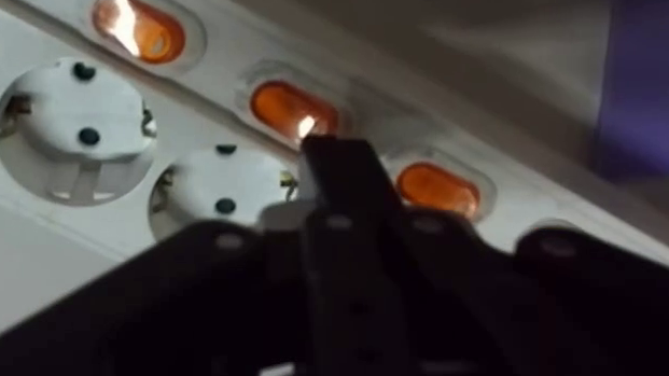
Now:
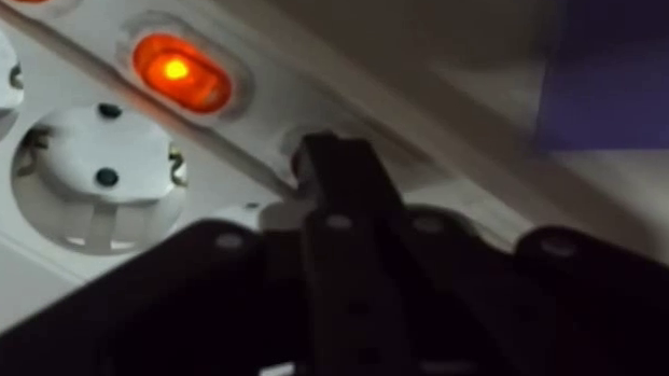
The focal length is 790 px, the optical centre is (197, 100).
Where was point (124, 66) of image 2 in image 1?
[242, 110]
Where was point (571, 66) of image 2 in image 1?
[634, 69]
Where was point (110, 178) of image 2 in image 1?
[228, 206]
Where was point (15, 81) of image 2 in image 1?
[146, 130]
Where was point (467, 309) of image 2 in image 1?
on the gripper
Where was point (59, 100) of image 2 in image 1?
[183, 143]
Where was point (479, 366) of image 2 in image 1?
on the gripper
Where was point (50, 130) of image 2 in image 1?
[173, 169]
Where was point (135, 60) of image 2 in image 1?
[252, 105]
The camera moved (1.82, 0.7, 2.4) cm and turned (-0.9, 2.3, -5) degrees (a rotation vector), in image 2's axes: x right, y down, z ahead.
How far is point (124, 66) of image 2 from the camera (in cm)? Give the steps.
Same point in image 1: (242, 110)
Lens distortion: small
Without the rotation = (242, 110) rotated by (0.9, -2.3, 5) degrees = (210, 100)
Disparity in x = 210 - 124 = 86 px
Pixels from centre = 210 - 197 = 13 px
Depth = (focal length * move right - pixels from centre * move ahead) / disparity = (790 * 1.82 - 13 * 2.4) / 86 = (1437.8 - 31.2) / 86 = 1406.6 / 86 = 16.4 cm
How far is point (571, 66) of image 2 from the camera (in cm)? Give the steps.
Same point in image 1: (634, 69)
Lens distortion: small
Without the rotation = (634, 69) rotated by (0.9, -2.3, 5) degrees = (595, 93)
Disparity in y = 93 - 66 = 27 px
Pixels from centre = 93 - 100 = -7 px
Depth = (focal length * move down - pixels from centre * move ahead) / disparity = (790 * 0.7 - (-7) * 2.4) / 27 = (553 - (-16.8)) / 27 = 569.8 / 27 = 21.1 cm
